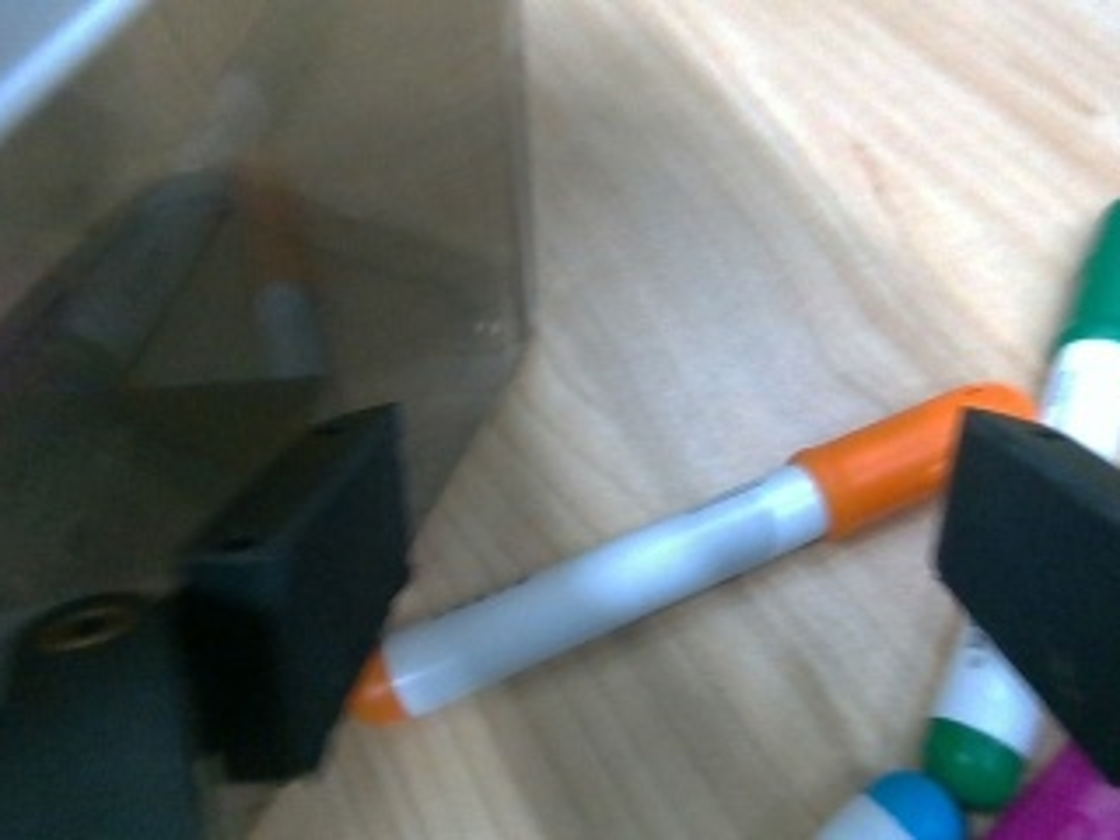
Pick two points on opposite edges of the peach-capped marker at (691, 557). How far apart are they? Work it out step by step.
Physical size ≈ 1.3 cm
Edge pixels: (676, 519), (704, 587)
Size in pixels = sqrt((704 - 676)^2 + (587 - 519)^2) = 74 px
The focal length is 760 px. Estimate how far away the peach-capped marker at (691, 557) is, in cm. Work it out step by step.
Depth = focal length * physical size / size in pixels = 760 * 1.3 / 74 = 13.4 cm
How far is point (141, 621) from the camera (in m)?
0.061
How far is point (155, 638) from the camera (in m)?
0.059
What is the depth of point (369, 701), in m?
0.126
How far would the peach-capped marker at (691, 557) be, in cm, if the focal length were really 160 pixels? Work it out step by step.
Depth = focal length * physical size / size in pixels = 160 * 1.3 / 74 = 2.8 cm
